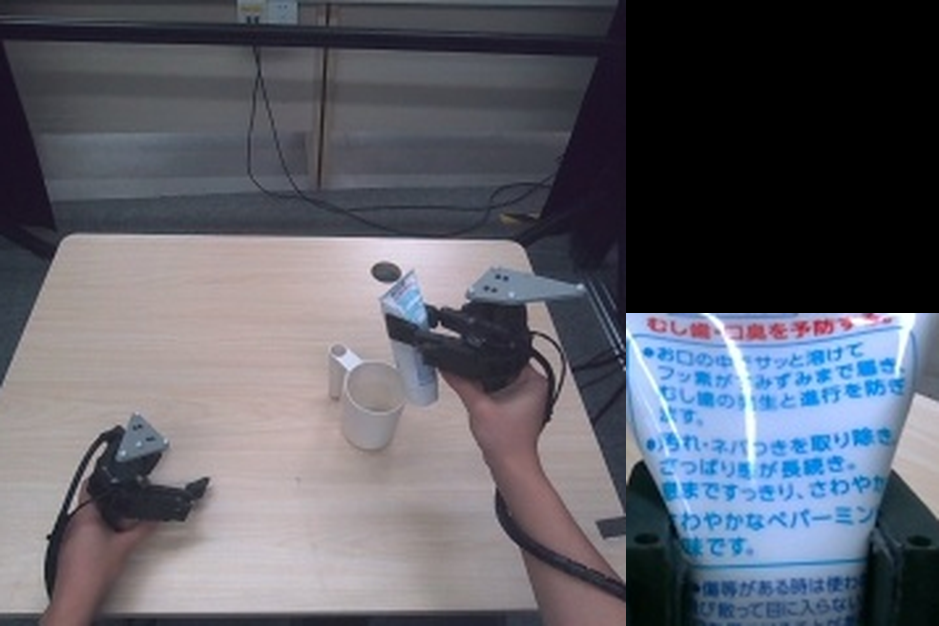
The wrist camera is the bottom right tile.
**Question:** From the camera, how far is the tube at [770, 399]?
(A) 8 cm (B) 23 cm (C) 14 cm
**Answer:** A

**Question:** So how far is the tube at [770, 399] from the spot at [847, 497]?
(A) 2 cm (B) 8 cm (C) 4 cm
**Answer:** A

**Question:** Depth to the spot at [778, 385], please.
(A) 13 cm (B) 8 cm
**Answer:** B

